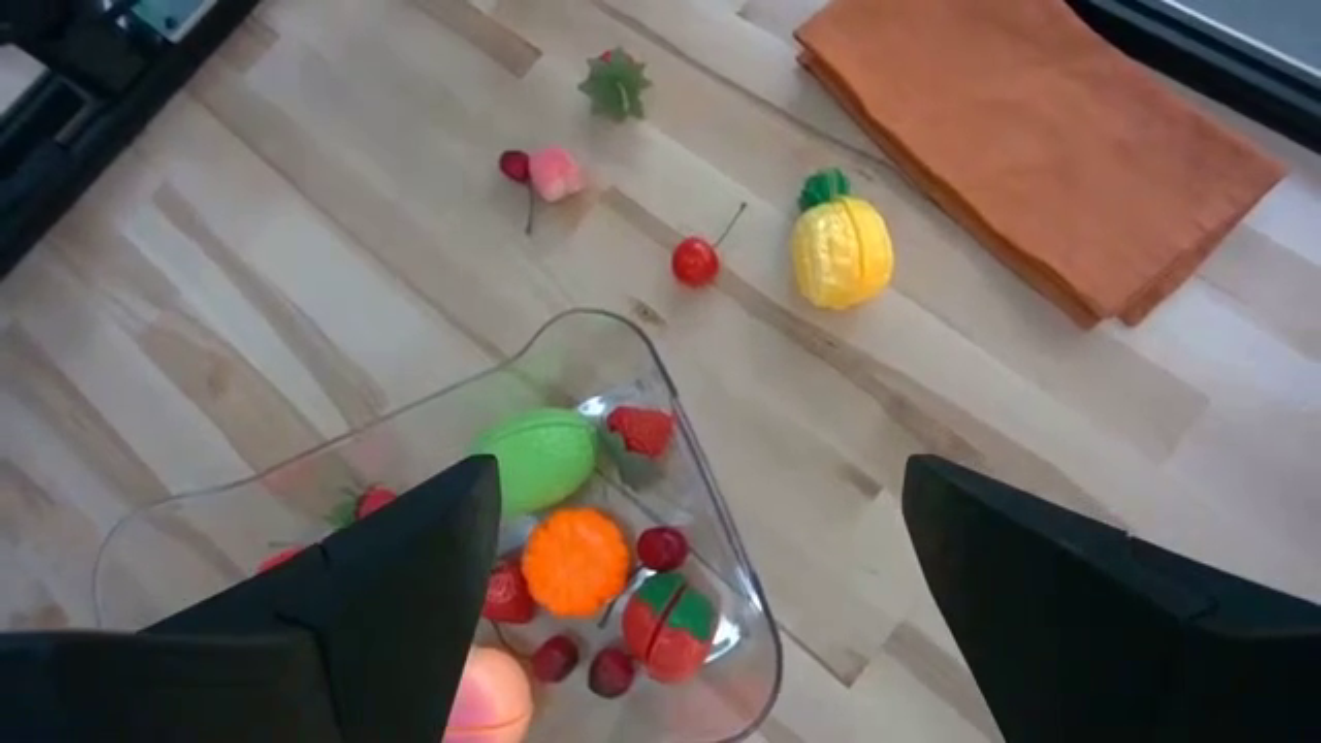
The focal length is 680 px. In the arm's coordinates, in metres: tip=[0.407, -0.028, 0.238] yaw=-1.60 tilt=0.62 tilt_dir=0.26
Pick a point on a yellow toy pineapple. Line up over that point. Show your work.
Yellow toy pineapple: at (841, 238)
Going straight down, the gripper lands at: (776, 515)
Offset right in the picture ≈ 0.037 m
Offset up in the picture ≈ 0.129 m
Picture right, in the arm's axes = (cos(yaw), sin(yaw)) = (cos(-1.60), sin(-1.60)) = (-0.029, -1.000)
Picture up, in the arm's axes = (-sin(yaw), cos(yaw)) = (1.000, -0.029)
Move = offset right × picture right + offset up × picture up = 0.037 × (-0.029, -1.000) + 0.129 × (1.000, -0.029) = (0.128, -0.041) m
Goal = tip + move = (0.407, -0.028) + (0.128, -0.041) = (0.535, -0.069) m
Length of the move = √(0.128² + (-0.041)²) = 0.134 m
Lined up already (within 0.02 m)? 0.134 ≥ 0.02, so no
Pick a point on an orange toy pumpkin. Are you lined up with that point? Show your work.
Orange toy pumpkin: at (574, 554)
Going straight down, the gripper lands at: (776, 515)
Offset right in the picture ≈ -0.091 m
Offset up in the picture ≈ -0.019 m
Picture right, in the arm's axes = (cos(yaw), sin(yaw)) = (cos(-1.60), sin(-1.60)) = (-0.029, -1.000)
Picture up, in the arm's axes = (-sin(yaw), cos(yaw)) = (1.000, -0.029)
Move = offset right × picture right + offset up × picture up = -0.091 × (-0.029, -1.000) + (-0.019) × (1.000, -0.029) = (-0.016, 0.092) m
Goal = tip + move = (0.407, -0.028) + (-0.016, 0.092) = (0.391, 0.064) m
Length of the move = √((-0.016)² + 0.092²) = 0.093 m
Lined up (within 0.02 m)? 0.093 ≥ 0.02, so no
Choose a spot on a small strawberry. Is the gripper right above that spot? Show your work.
Small strawberry: at (645, 424)
Going straight down, the gripper lands at: (776, 515)
Offset right in the picture ≈ -0.063 m
Offset up in the picture ≈ 0.045 m
Picture right, in the arm's axes = (cos(yaw), sin(yaw)) = (cos(-1.60), sin(-1.60)) = (-0.029, -1.000)
Picture up, in the arm's axes = (-sin(yaw), cos(yaw)) = (1.000, -0.029)
Move = offset right × picture right + offset up × picture up = -0.063 × (-0.029, -1.000) + 0.045 × (1.000, -0.029) = (0.047, 0.062) m
Goal = tip + move = (0.407, -0.028) + (0.047, 0.062) = (0.454, 0.034) m
Length of the move = √(0.047² + 0.062²) = 0.078 m
Lined up (within 0.02 m)? 0.078 ≥ 0.02, so no
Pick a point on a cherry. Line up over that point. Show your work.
Cherry: at (663, 545)
Going straight down, the gripper lands at: (776, 515)
Offset right in the picture ≈ -0.054 m
Offset up in the picture ≈ -0.015 m
Picture right, in the arm's axes = (cos(yaw), sin(yaw)) = (cos(-1.60), sin(-1.60)) = (-0.029, -1.000)
Picture up, in the arm's axes = (-sin(yaw), cos(yaw)) = (1.000, -0.029)
Move = offset right × picture right + offset up × picture up = -0.054 × (-0.029, -1.000) + (-0.015) × (1.000, -0.029) = (-0.013, 0.054) m
Goal = tip + move = (0.407, -0.028) + (-0.013, 0.054) = (0.394, 0.026) m
Length of the move = √((-0.013)² + 0.054²) = 0.056 m
Lined up already (within 0.02 m)? 0.056 ≥ 0.02, so no
